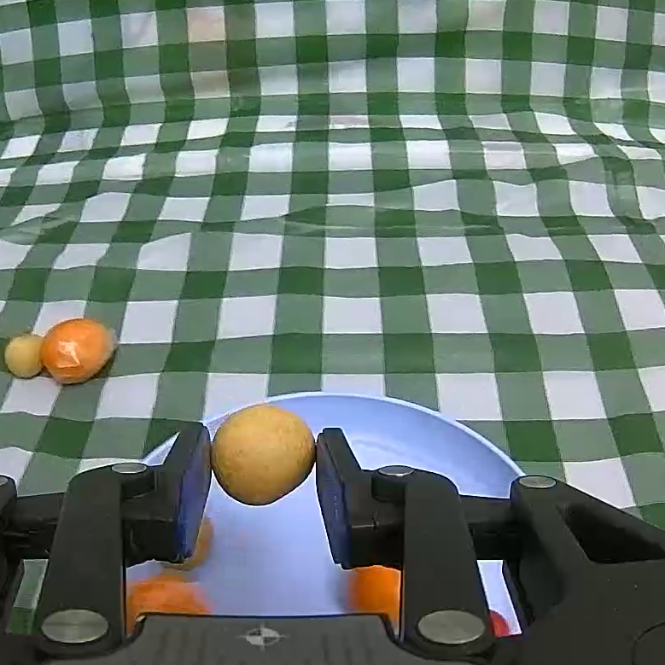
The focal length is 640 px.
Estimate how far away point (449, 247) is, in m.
0.407
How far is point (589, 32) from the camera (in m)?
0.489
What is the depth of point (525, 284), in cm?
37.5
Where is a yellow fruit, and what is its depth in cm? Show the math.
Location: (262, 454)
Edge pixels: (237, 412), (287, 494)
Span in pixels = √((287 - 237)² + (494 - 412)²) = 96 px
Actual span ≈ 2.2 cm
Depth = focal length · actual span / span in pixels = 640 · 2.2 / 96 = 14.7 cm
